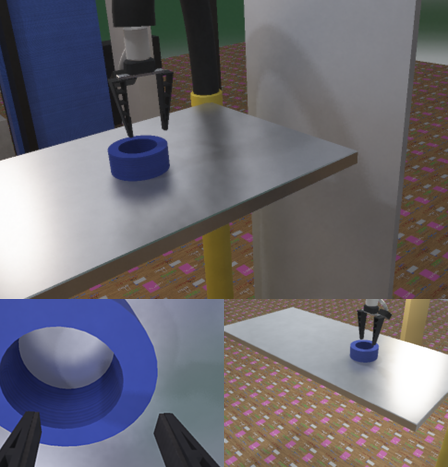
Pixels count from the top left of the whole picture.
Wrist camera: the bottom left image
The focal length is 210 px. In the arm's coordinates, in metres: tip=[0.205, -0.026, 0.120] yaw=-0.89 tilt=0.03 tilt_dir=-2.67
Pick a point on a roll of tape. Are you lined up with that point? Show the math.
Roll of tape: pixel (56, 405)
Where the gripper would land: (93, 357)
Gap right in the picture: about -0.030 m
Gap up in the picture: about -0.031 m
Picture right, in the arm's axes = (cos(yaw), sin(yaw)) = (cos(-0.89), sin(-0.89)) = (0.629, -0.777)
Picture up, in the arm's axes = (-sin(yaw), cos(yaw)) = (0.777, 0.629)
Move = gap right * picture right + gap up * picture up = -0.030 * (0.629, -0.777) + (-0.031) * (0.777, 0.629) = (-0.043, 0.004) m
Target = tip + move = (0.205, -0.026) + (-0.043, 0.004) = (0.162, -0.022) m
Length of the move = sqrt((-0.043)^2 + 0.004^2) = 0.043 m
Lined up (within 0.02 m)? 0.043 >= 0.02, so no
